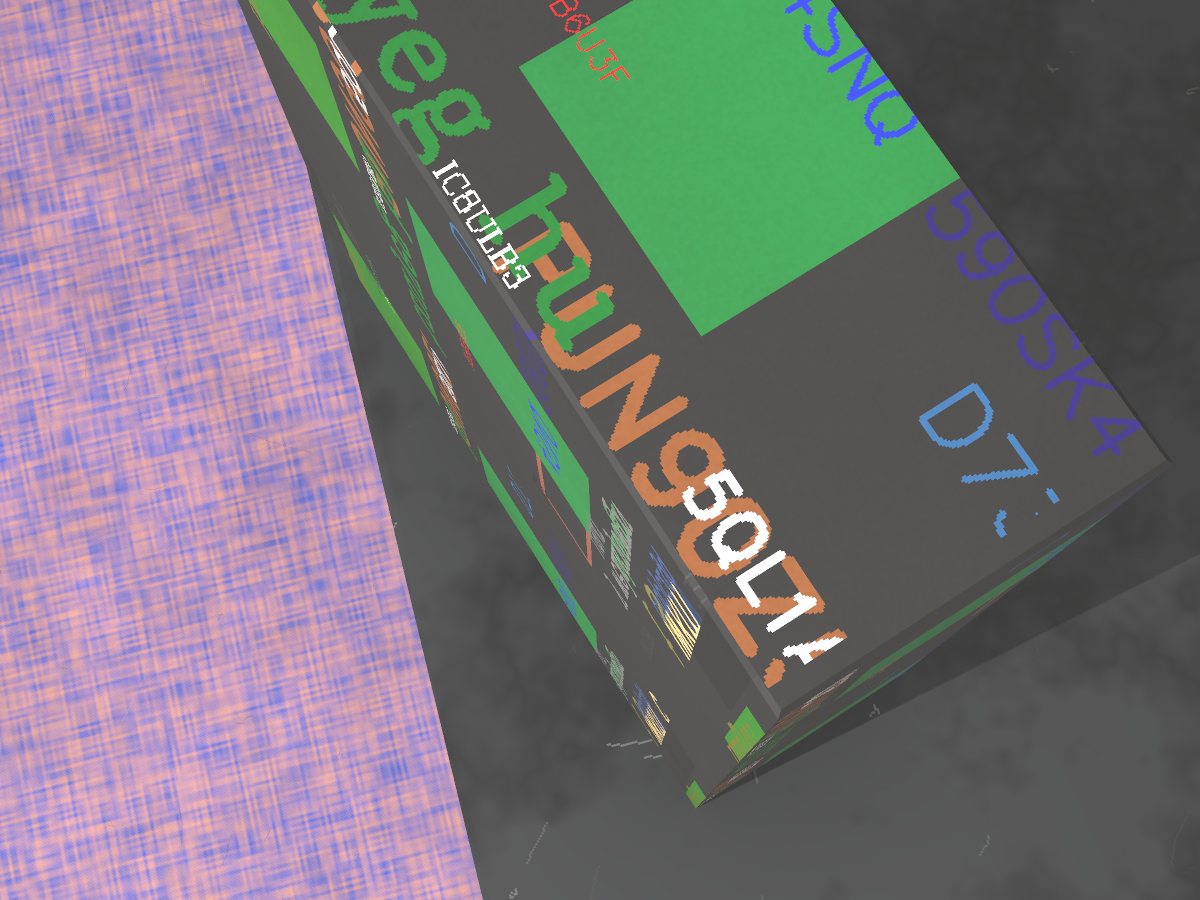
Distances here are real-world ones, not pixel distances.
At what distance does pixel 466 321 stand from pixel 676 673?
6.4cm

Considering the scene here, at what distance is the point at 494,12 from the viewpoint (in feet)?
0.765

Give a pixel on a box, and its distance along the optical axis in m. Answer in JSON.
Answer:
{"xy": [709, 336], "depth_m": 0.223}

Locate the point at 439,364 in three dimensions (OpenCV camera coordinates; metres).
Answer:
(-0.032, -0.017, 0.370)

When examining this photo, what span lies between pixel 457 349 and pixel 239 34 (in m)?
0.883

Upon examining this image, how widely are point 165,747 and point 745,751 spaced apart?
2.721 ft

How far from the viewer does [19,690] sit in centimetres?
104.4

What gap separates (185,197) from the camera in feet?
3.661

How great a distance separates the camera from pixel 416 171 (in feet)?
0.761

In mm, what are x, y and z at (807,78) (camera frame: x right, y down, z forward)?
(26, -47, 231)

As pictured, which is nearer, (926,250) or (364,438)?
(926,250)

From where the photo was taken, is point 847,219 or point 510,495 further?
point 510,495

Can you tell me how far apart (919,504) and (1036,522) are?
0.014 meters

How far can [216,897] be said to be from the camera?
1.016 meters

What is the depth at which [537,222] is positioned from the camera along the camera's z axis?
226mm

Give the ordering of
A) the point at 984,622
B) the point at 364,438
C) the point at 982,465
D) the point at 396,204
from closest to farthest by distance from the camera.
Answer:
1. the point at 982,465
2. the point at 396,204
3. the point at 984,622
4. the point at 364,438

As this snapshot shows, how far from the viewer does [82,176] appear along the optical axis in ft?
3.673

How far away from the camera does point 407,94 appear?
0.757 feet
